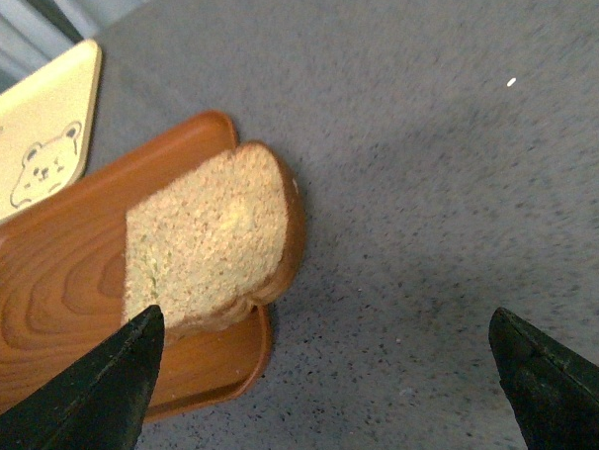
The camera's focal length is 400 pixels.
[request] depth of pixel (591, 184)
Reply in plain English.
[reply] 7.6 inches or so.
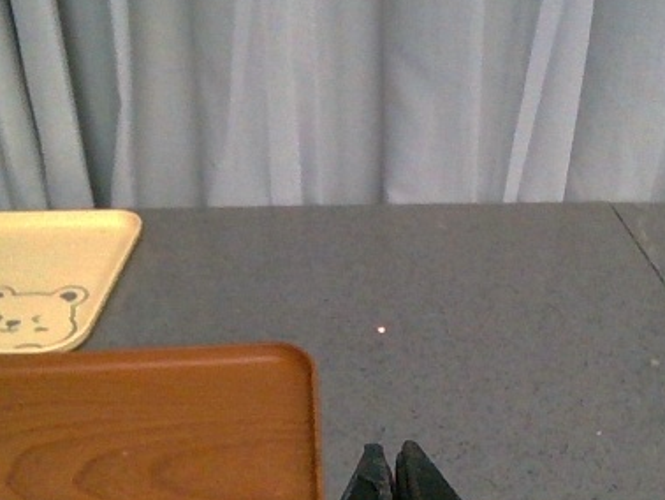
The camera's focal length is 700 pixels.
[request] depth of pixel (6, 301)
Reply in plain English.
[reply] 22.9 inches or so.
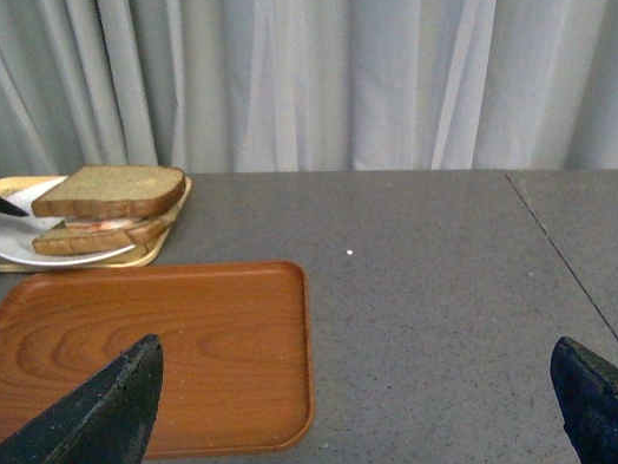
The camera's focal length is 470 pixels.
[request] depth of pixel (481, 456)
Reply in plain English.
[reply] 12.9 inches or so.
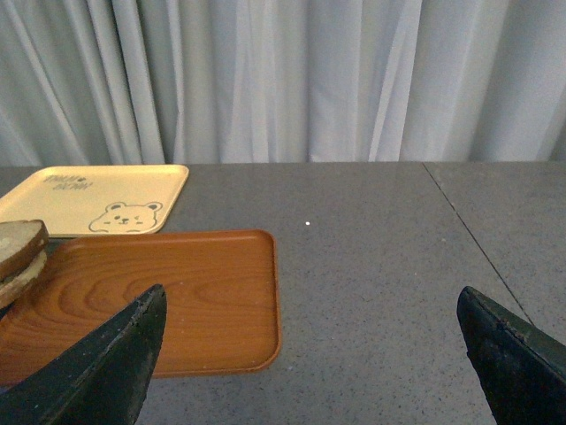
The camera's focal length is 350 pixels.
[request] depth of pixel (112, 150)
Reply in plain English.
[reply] 28.1 inches or so.
